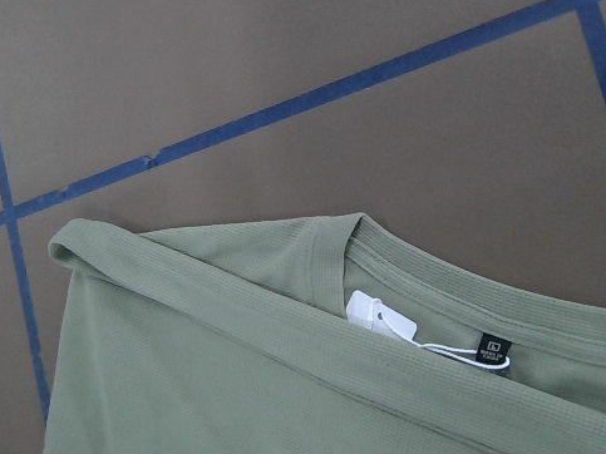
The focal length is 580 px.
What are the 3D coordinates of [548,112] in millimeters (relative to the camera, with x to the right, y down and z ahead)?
(121, -57, 281)

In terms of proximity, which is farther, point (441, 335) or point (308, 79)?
point (308, 79)

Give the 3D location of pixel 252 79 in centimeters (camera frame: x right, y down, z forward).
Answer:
(-3.0, -8.7, 34.1)

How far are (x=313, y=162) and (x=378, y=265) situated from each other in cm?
6.9

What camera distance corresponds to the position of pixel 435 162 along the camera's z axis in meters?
0.302

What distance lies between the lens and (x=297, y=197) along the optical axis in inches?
13.04

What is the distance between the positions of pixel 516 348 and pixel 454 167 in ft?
0.315

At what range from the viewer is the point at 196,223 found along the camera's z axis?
1.170 feet

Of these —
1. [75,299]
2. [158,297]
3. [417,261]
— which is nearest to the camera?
[417,261]

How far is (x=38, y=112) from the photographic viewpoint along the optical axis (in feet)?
1.338

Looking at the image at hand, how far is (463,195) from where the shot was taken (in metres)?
0.297

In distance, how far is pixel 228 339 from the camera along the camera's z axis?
1.130 ft

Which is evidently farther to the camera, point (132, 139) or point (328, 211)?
point (132, 139)

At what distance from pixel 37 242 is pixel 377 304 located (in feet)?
0.801

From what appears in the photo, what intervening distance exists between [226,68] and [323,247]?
123 mm

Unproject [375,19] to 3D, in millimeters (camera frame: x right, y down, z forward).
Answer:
(40, -114, 314)

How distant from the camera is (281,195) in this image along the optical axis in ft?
1.099

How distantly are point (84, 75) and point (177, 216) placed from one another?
12.1cm

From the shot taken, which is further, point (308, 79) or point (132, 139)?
point (132, 139)

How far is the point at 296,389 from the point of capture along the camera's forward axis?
327 mm

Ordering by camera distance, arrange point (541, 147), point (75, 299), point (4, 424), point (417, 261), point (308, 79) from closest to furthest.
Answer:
point (541, 147)
point (417, 261)
point (308, 79)
point (75, 299)
point (4, 424)

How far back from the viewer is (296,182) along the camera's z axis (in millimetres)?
331

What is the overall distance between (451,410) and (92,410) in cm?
23.2
